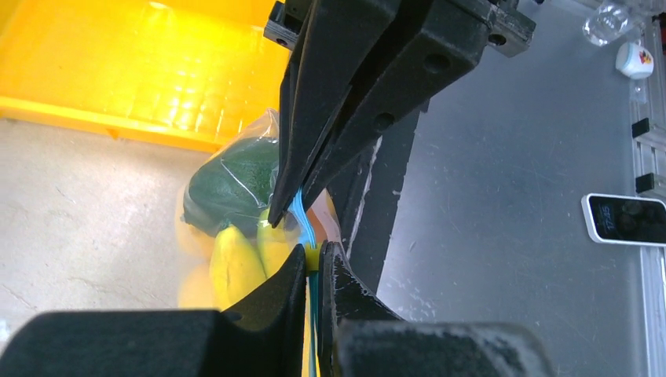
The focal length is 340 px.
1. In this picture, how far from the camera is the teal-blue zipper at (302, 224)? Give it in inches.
6.1 in.
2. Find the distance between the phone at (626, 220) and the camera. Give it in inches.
20.4 in.
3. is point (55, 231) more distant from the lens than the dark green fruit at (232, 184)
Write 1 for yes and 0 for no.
1
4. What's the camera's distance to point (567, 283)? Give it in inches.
18.7 in.
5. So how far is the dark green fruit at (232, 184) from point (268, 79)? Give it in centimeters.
32.0 cm.
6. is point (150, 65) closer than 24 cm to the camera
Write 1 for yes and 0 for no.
0
